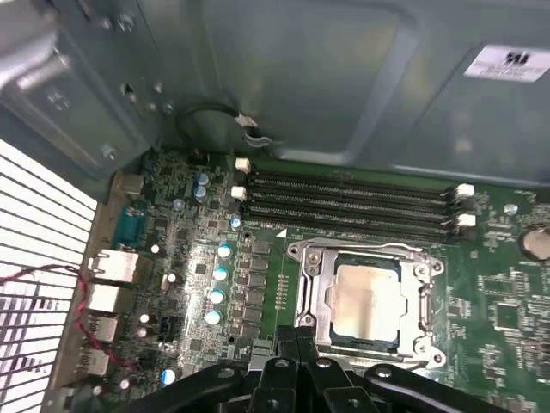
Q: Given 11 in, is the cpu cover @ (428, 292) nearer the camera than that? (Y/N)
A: Y
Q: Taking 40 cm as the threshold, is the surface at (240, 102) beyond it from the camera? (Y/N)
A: N
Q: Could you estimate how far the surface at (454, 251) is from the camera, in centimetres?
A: 22.6 cm
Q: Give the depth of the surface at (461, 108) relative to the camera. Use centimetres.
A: 16.8 cm
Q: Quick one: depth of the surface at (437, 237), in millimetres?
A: 225 mm
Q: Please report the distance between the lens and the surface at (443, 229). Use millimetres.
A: 226 mm
